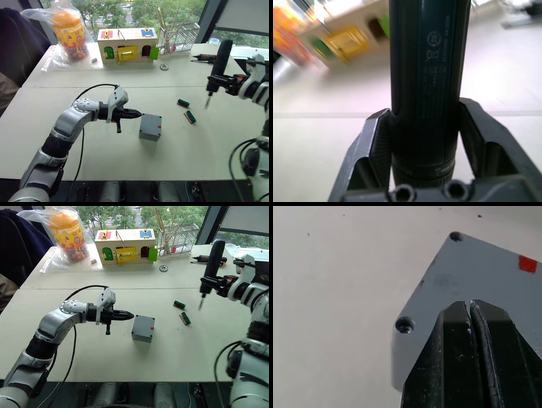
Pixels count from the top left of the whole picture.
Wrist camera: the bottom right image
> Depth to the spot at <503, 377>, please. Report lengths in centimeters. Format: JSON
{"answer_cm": 6.2}
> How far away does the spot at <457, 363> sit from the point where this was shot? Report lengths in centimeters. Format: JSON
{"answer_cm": 6.7}
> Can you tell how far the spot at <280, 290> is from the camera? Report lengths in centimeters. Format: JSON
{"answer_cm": 20.9}
